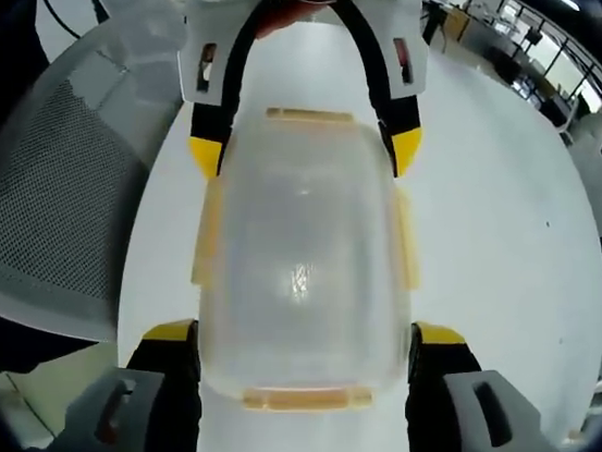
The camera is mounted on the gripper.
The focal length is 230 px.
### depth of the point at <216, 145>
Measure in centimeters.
12.5

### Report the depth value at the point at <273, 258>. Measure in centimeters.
18.8

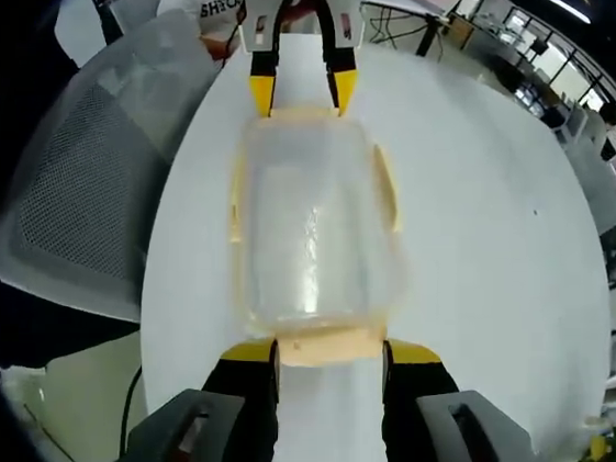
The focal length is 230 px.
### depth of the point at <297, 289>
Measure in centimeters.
20.0

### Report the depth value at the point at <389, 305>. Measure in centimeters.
20.5

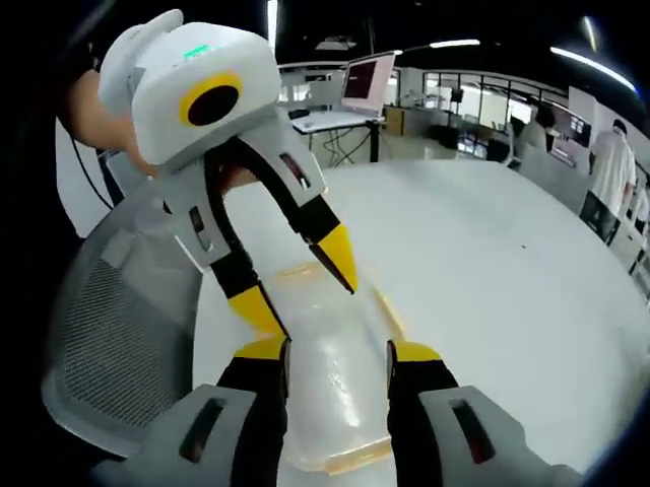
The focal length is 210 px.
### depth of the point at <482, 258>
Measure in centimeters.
30.8

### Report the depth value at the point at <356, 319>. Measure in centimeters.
24.4

